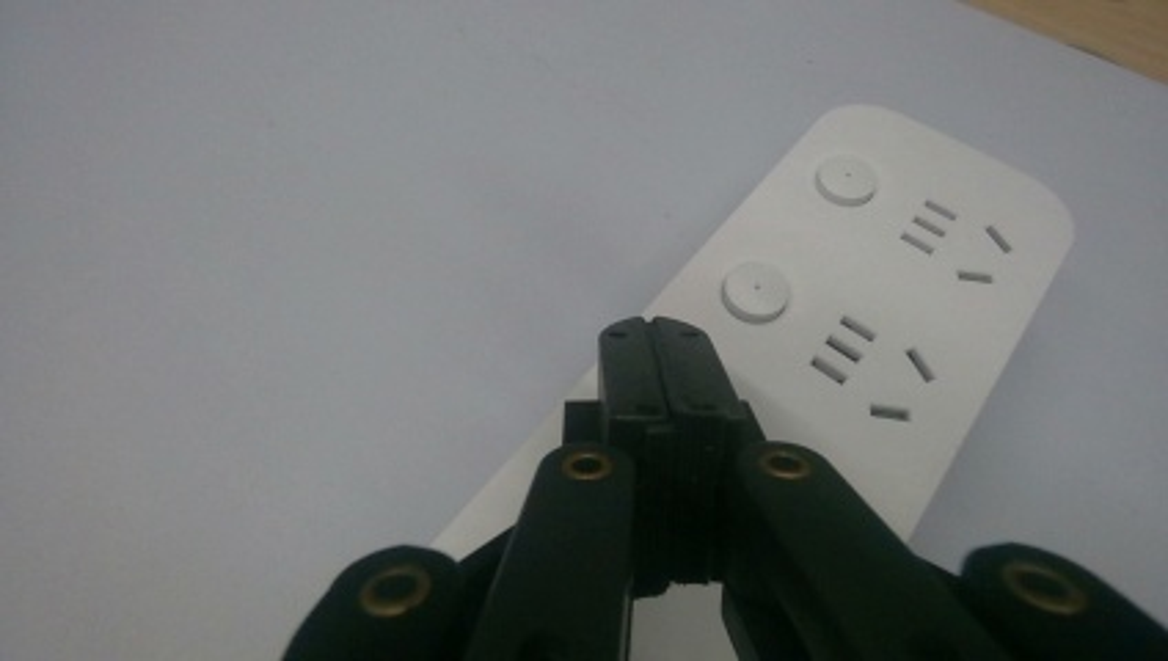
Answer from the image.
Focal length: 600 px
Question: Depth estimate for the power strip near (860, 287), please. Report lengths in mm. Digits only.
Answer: 134

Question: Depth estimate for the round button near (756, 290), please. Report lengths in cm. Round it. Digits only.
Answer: 13

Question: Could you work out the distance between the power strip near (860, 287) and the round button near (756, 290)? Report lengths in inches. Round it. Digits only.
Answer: 1

